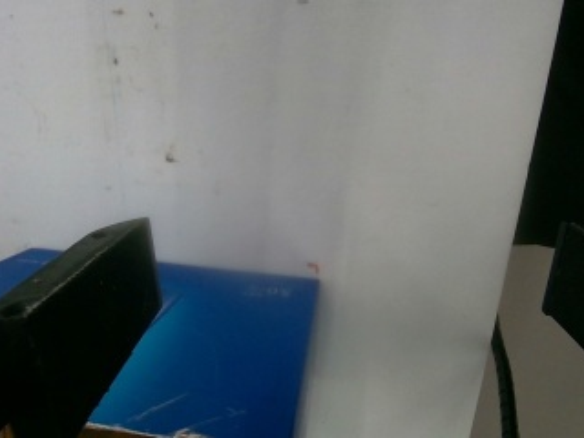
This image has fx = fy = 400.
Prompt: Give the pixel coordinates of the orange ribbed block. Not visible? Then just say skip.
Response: skip

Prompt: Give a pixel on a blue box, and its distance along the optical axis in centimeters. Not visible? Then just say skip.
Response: (218, 356), 22 centimeters

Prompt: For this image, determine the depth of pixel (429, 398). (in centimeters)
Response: I'd estimate 34 centimeters.

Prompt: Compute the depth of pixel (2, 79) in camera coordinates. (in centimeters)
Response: Its depth is about 30 centimeters.

